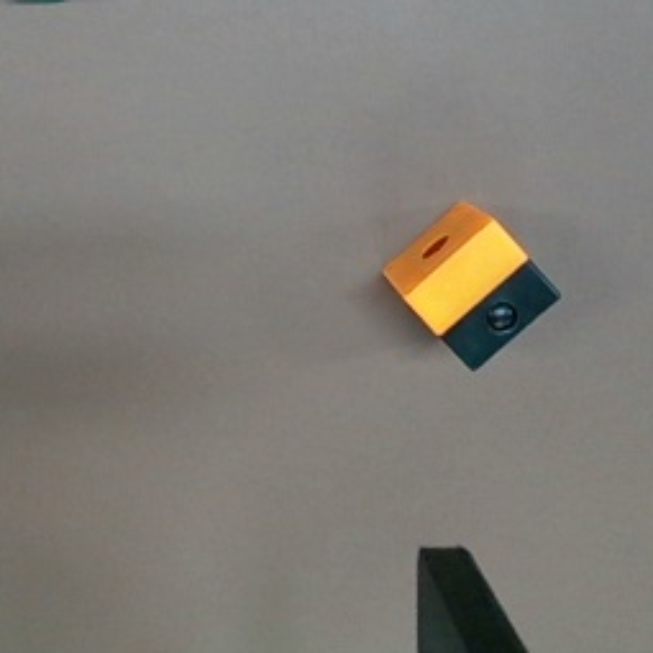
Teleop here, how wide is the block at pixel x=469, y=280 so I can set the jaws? 7.3 centimeters
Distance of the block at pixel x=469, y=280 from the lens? 58.9 centimeters
